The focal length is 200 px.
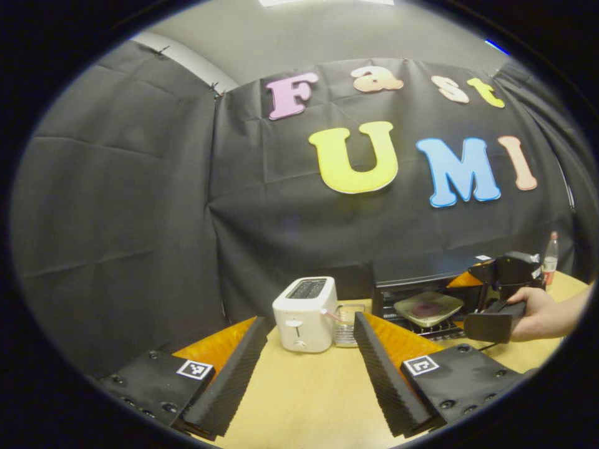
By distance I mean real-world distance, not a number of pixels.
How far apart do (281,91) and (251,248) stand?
98.6 cm

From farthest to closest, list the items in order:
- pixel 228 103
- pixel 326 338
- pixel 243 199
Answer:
pixel 228 103, pixel 243 199, pixel 326 338

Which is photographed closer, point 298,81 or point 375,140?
point 375,140

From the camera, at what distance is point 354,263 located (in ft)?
2.236

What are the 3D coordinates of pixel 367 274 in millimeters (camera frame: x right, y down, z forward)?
(244, 201, 665)

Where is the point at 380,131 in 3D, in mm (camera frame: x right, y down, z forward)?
(325, -426, 676)

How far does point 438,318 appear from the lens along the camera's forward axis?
12.91 inches

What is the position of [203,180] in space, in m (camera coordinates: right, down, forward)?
(-0.433, -0.225, 0.803)

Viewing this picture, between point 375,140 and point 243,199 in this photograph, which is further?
point 243,199

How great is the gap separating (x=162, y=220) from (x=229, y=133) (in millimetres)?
616

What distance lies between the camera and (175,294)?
0.565 metres

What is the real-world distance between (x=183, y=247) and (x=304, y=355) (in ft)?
1.904

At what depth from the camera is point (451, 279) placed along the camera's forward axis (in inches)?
12.32

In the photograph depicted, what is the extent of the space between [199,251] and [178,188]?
30.3 cm

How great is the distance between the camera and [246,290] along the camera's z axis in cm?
81.4

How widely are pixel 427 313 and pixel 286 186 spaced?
2.249 feet

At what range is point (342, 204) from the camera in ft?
2.317

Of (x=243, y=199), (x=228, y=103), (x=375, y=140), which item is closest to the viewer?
(x=375, y=140)

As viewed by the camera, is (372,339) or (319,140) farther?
(319,140)

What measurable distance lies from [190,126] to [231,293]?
3.114 ft

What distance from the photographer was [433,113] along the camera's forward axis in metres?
0.620

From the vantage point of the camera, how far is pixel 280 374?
32.1cm

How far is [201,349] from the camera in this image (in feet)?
0.272
